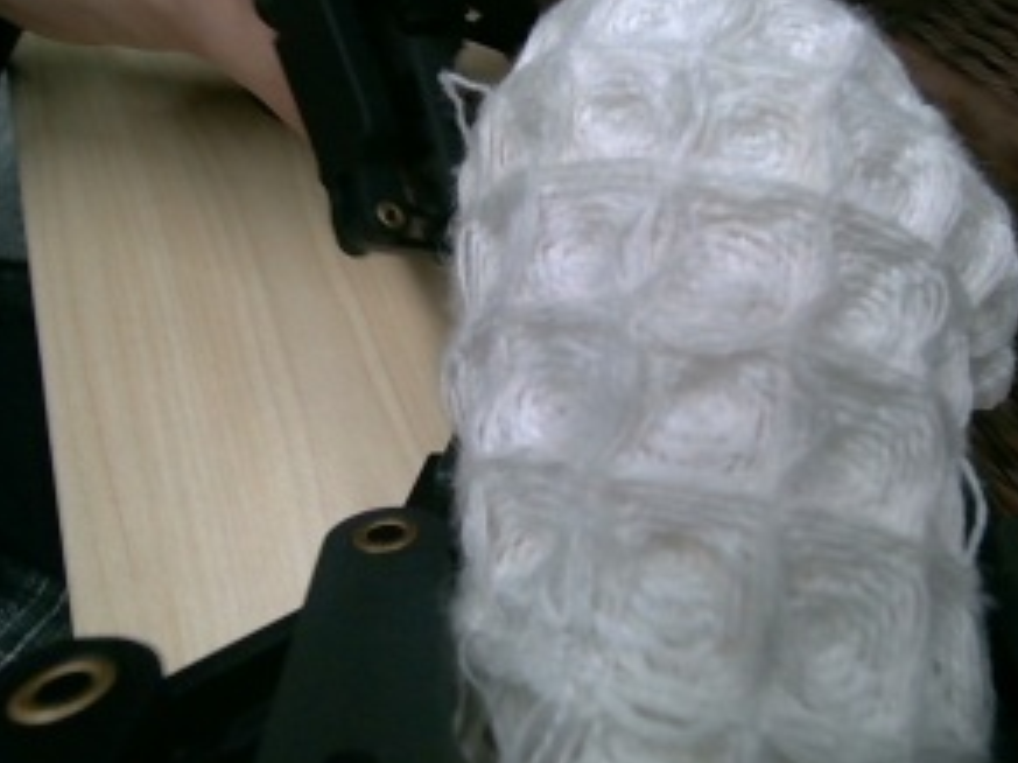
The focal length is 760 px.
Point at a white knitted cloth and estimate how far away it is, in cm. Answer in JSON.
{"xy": [743, 267], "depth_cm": 6.5}
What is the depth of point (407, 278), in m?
0.223
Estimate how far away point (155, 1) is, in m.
0.183
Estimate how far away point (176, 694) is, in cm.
6.5
